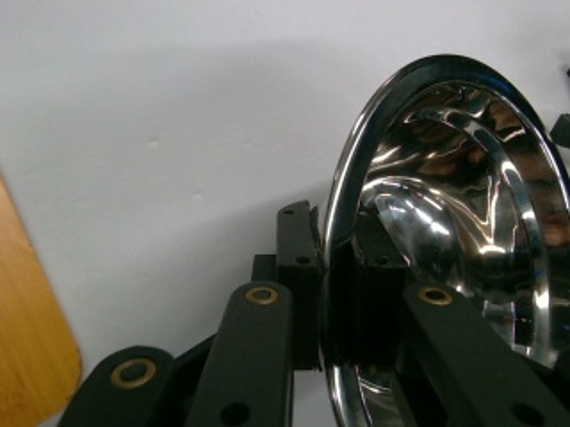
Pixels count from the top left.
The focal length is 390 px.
measured depth of the spot at (335, 43)	7.7in.
the spot at (497, 100) observed depth	6.3in.
distant one of the spot at (143, 116), the spot at (321, 48)	The spot at (321, 48).
line length the spot at (497, 100) to the spot at (27, 324)	7.4in.
